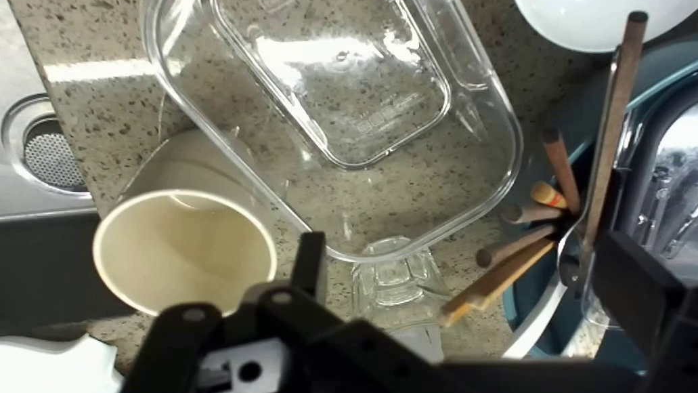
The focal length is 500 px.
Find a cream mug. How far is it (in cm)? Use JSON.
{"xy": [182, 238], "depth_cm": 32.1}
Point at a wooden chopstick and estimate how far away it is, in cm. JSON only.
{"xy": [552, 139], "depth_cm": 19.2}
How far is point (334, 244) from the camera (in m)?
0.39
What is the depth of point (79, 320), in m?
0.40
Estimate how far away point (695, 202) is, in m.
0.29
